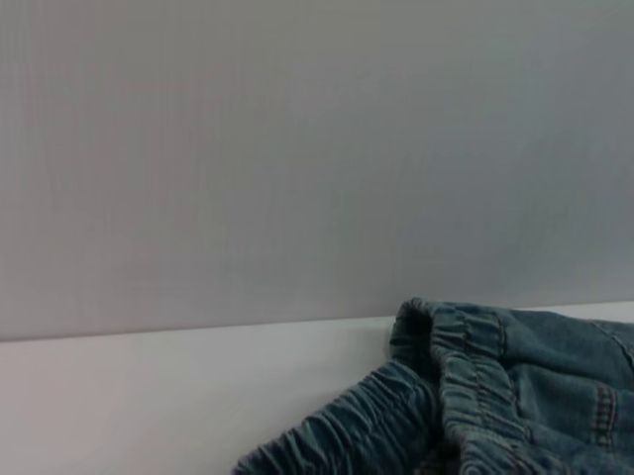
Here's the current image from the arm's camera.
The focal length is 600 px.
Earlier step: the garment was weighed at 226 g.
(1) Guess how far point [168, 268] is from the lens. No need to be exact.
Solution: Approximately 32 cm.
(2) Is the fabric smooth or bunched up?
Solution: Bunched up
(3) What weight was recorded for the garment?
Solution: 226 g
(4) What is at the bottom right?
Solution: It is a piece of blue denim clothing with gathered edges.
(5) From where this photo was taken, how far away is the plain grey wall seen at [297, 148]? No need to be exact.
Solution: Approximately 29 cm.
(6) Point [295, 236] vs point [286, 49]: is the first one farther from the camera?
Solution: Yes.
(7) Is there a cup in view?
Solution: No, there isn't.
